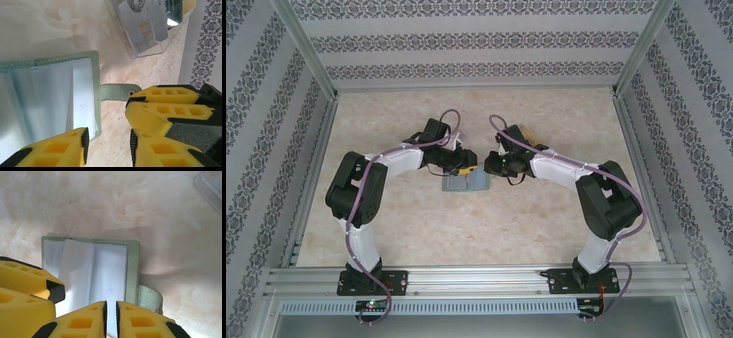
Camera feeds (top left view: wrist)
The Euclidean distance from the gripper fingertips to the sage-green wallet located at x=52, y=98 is 6.1 centimeters.
